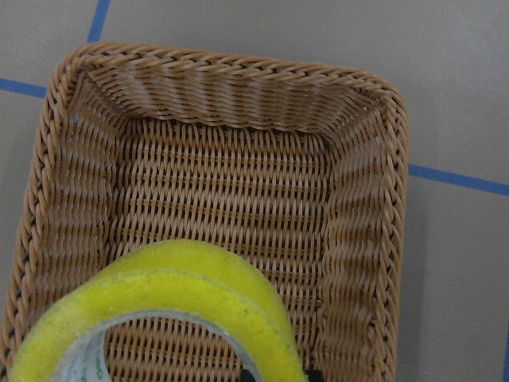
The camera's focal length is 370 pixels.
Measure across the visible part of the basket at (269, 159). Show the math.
Physical size ~ 24.3 cm
Edges: (23, 210), (401, 232)
Size in pixels = sqrt((401 - 23)**2 + (232 - 210)**2) = 379 px
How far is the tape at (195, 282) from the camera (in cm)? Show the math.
Physical size ~ 8.3 cm
Edges: (48, 310), (285, 310)
Size in pixels = 285 - 48 = 237 px
Depth = focal length * physical size / size in pixels = 370 * 8.3 / 237 = 13.0 cm
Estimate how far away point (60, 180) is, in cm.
24.7
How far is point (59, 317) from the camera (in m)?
0.122
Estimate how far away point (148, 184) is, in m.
0.293
